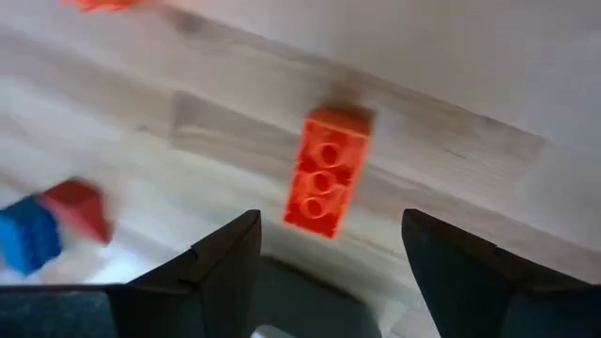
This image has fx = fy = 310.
Looking at pixel [379, 268] and the orange brick near [324, 174], the one further back is pixel [379, 268].
Between pixel [373, 223] and pixel [387, 110], the one that lies farther from the camera is pixel [373, 223].
The segment joining pixel [222, 134] and the orange brick near [324, 174] has a length of three inches.
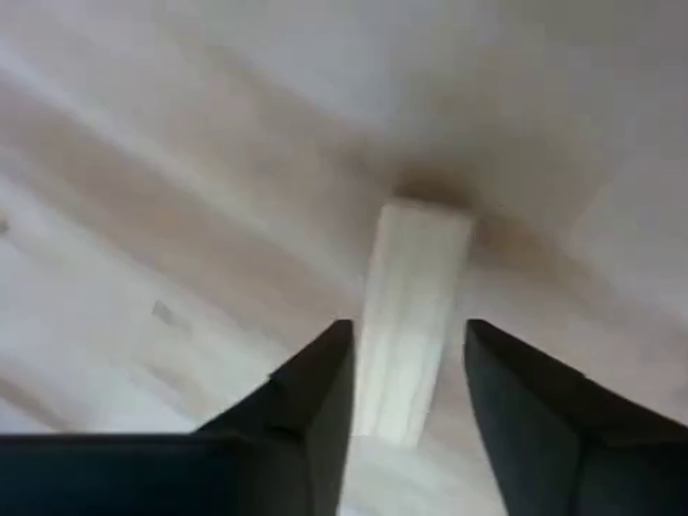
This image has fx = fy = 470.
Looking at pixel [290, 265] and the plain light-wood block near [414, 288], the one further back is pixel [290, 265].
The segment joining pixel [450, 215] and the plain light-wood block near [414, 288] has a length of one inch.
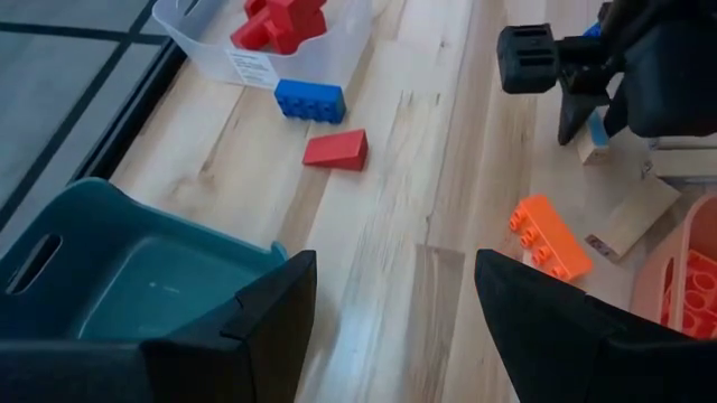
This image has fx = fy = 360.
Looking at pixel [185, 59] and the red wedge near [335, 150], the one further back is pixel [185, 59].
The segment joining the red wedge near [335, 150] and the orange brick near [550, 234] has a length of seven inches.
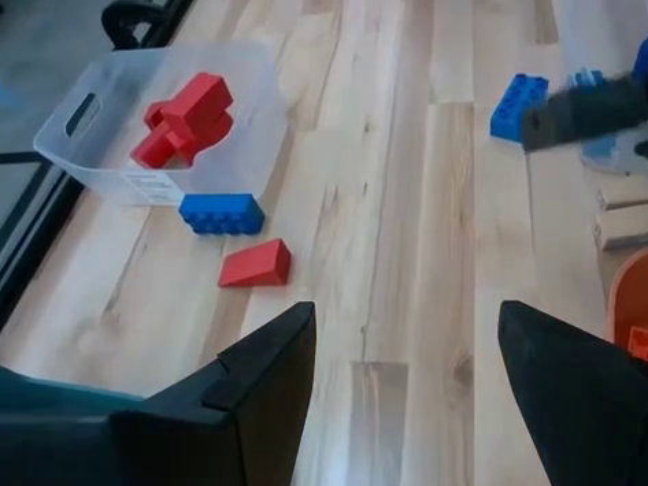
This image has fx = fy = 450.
Looking at the red wedge near [255, 263] and pixel [447, 117], the one further back is pixel [447, 117].
The segment joining the blue brick near [221, 212] and the red wedge near [255, 263] has a length of two inches.
